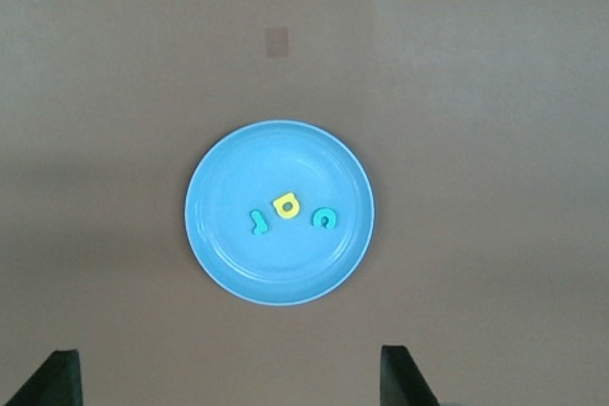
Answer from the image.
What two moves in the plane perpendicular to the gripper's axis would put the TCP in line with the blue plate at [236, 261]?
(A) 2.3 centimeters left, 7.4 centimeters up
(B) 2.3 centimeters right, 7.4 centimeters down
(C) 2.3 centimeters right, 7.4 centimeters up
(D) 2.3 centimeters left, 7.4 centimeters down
(D)
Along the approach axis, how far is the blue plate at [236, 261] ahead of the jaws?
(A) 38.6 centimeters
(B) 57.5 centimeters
(A)
